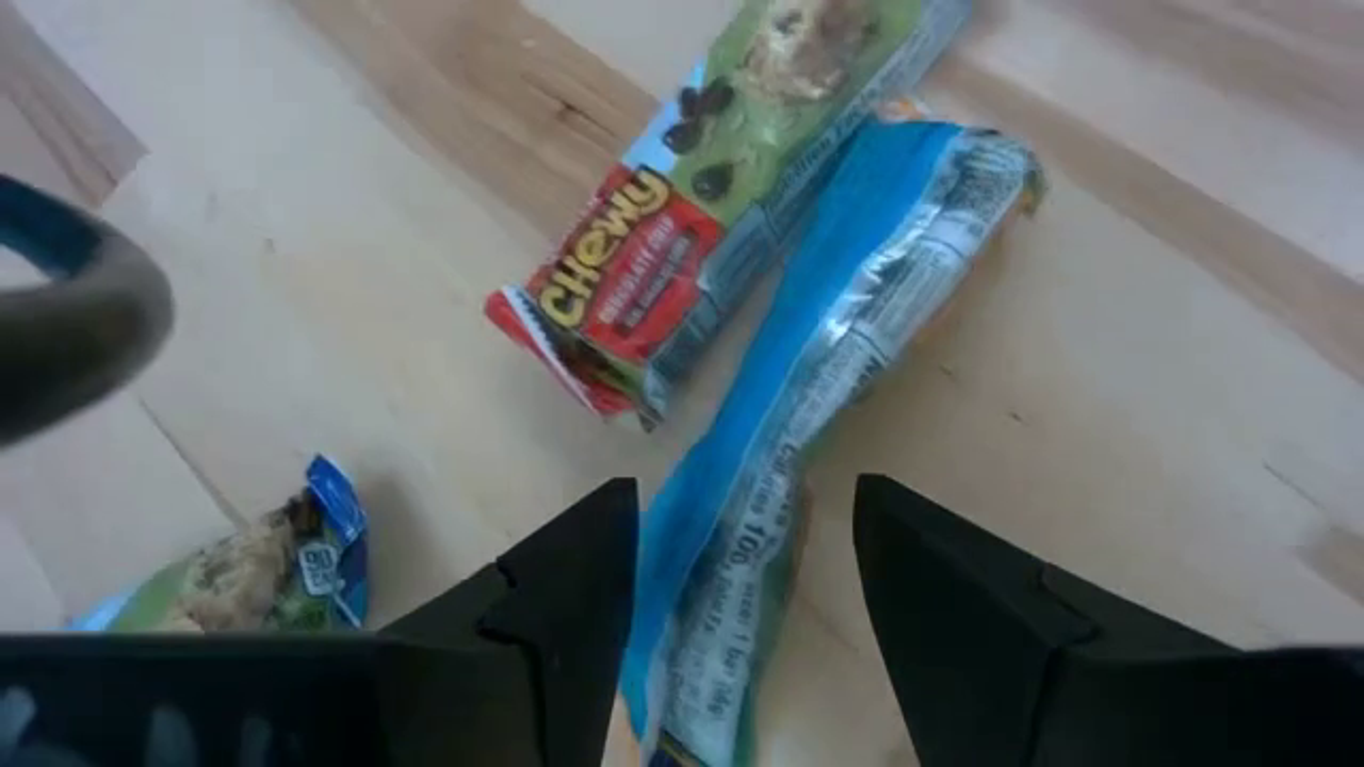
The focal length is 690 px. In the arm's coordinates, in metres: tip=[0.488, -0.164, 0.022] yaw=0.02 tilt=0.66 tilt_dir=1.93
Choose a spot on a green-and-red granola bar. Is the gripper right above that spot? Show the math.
Green-and-red granola bar: pixel (706, 224)
Spot straight below the gripper: (750, 510)
Error right in the picture ≈ -0.006 m
Error up in the picture ≈ 0.050 m
Picture right, in the arm's axes = (cos(yaw), sin(yaw)) = (cos(0.02), sin(0.02)) = (1.000, 0.020)
Picture up, in the arm's axes = (-sin(yaw), cos(yaw)) = (-0.020, 1.000)
Move = error right × picture right + error up × picture up = -0.006 × (1.000, 0.020) + 0.050 × (-0.020, 1.000) = (-0.007, 0.050) m
New position = tip + move = (0.488, -0.164) + (-0.007, 0.050) = (0.481, -0.114) m
Distance to move = √((-0.007)² + 0.050²) = 0.050 m
Lined up (within 0.02 m)? 0.050 ≥ 0.02, so no
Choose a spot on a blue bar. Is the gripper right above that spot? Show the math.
Blue bar: pixel (821, 427)
Spot straight below the gripper: (750, 510)
Error right in the picture ≈ 0.012 m
Error up in the picture ≈ 0.011 m
Picture right, in the arm's axes = (cos(yaw), sin(yaw)) = (cos(0.02), sin(0.02)) = (1.000, 0.020)
Picture up, in the arm's axes = (-sin(yaw), cos(yaw)) = (-0.020, 1.000)
Move = error right × picture right + error up × picture up = 0.012 × (1.000, 0.020) + 0.011 × (-0.020, 1.000) = (0.012, 0.011) m
New position = tip + move = (0.488, -0.164) + (0.012, 0.011) = (0.500, -0.153) m
Distance to move = √(0.012² + 0.011²) = 0.016 m
Lined up (within 0.02 m)? 0.016 < 0.02, so yes
